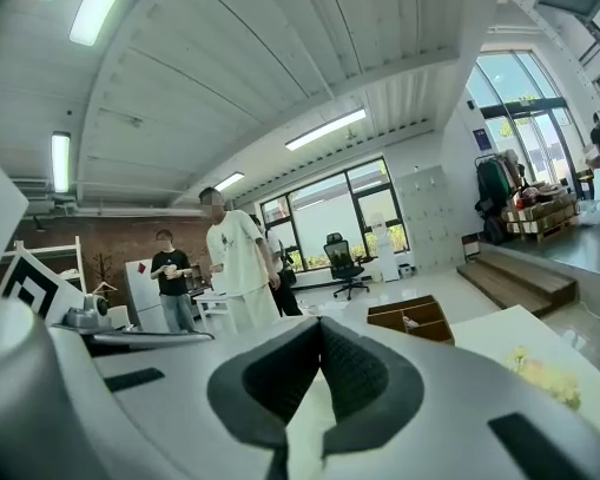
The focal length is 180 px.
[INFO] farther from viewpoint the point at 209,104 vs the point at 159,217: the point at 159,217
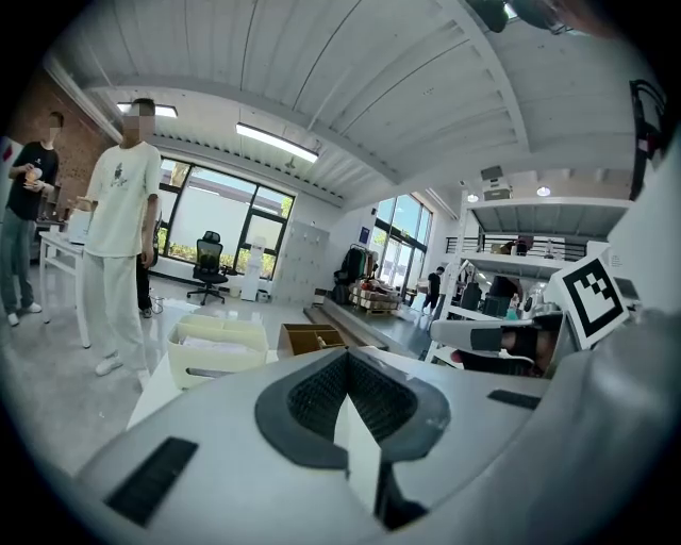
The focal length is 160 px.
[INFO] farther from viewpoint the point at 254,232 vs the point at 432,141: the point at 254,232
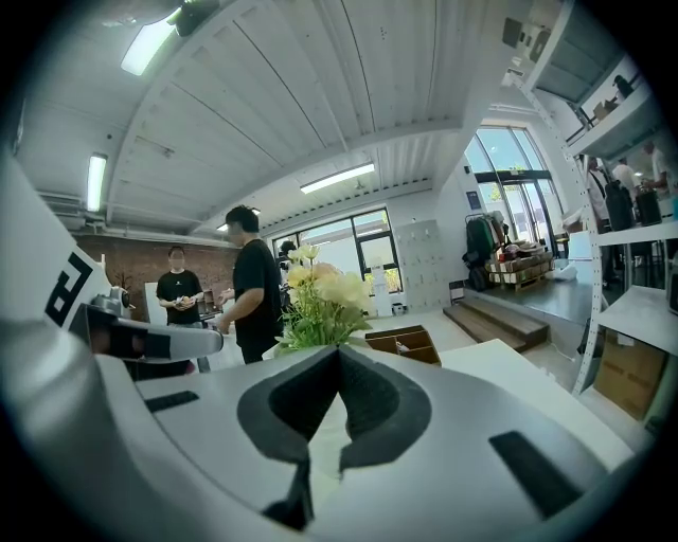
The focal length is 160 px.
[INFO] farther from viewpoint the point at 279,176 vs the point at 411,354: the point at 279,176
